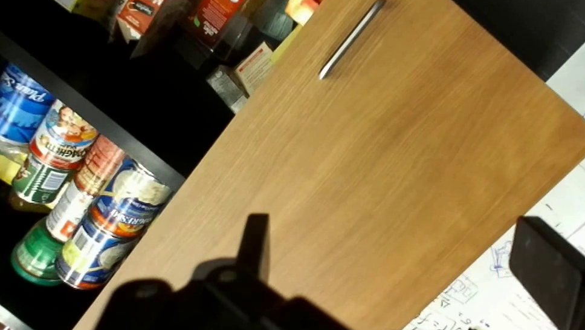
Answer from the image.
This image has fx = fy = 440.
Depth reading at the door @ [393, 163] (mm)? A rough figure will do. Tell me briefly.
The depth is 505 mm.
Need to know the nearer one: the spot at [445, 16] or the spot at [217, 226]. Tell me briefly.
The spot at [445, 16], by the look of it.
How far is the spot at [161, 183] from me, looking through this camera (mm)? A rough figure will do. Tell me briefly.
Maybe 589 mm.
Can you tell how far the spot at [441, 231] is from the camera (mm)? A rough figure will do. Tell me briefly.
Its depth is about 514 mm.
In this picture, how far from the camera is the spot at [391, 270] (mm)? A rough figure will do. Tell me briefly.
Around 532 mm.
